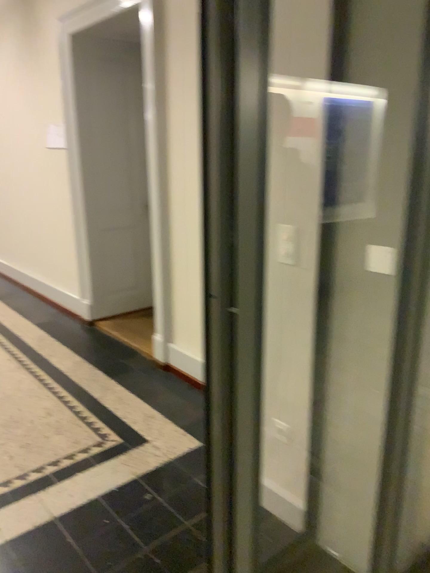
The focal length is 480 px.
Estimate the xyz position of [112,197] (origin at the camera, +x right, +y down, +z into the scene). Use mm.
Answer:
(-879, -717, 4109)

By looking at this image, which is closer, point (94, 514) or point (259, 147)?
point (259, 147)

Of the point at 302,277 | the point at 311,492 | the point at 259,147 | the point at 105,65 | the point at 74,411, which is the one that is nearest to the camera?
the point at 259,147

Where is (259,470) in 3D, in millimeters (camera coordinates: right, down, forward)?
(125, 520, 1306)

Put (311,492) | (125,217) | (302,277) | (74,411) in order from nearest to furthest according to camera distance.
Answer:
(302,277) → (311,492) → (74,411) → (125,217)

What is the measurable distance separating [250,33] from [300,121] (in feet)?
0.76

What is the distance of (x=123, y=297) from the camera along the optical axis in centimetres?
439

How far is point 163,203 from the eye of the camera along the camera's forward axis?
123 inches

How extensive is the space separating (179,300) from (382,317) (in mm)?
2159

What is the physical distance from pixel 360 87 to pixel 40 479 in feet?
7.09

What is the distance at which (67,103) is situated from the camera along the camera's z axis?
3.81 meters

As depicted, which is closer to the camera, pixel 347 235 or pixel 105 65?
pixel 347 235

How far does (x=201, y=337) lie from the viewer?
9.90 feet

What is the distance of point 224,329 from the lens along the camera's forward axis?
4.49 ft

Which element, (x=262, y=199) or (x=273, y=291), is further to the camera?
(x=273, y=291)

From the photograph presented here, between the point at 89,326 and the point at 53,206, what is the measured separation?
1358 millimetres

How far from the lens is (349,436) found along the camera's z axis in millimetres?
1239

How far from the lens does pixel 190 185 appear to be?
2.94 metres

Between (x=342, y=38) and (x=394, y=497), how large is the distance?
113cm

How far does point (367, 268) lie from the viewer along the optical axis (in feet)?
3.75

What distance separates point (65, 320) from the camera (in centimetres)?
445

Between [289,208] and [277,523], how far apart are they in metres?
0.89

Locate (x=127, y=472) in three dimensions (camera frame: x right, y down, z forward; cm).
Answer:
(-42, 93, 231)
